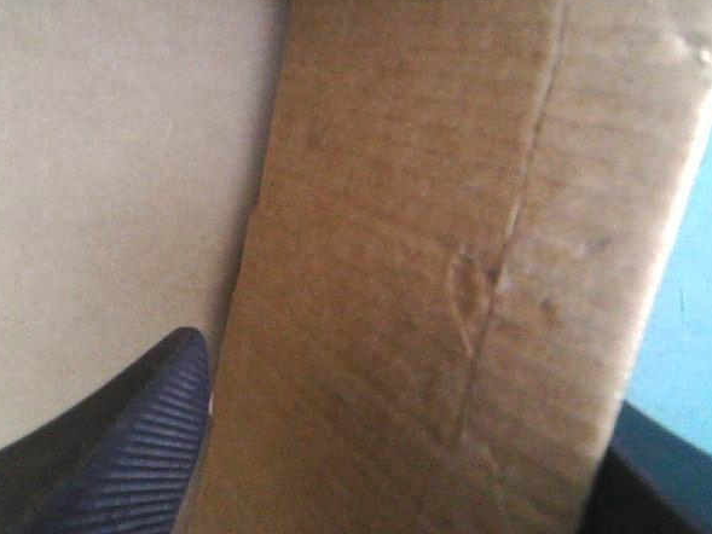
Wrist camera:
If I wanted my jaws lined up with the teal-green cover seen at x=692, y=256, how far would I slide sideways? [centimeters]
right by 11.1 cm
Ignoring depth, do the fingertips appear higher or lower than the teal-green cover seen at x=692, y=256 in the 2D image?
lower
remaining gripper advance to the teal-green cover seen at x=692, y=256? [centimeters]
7.9 cm
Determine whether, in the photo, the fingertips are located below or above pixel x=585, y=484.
above
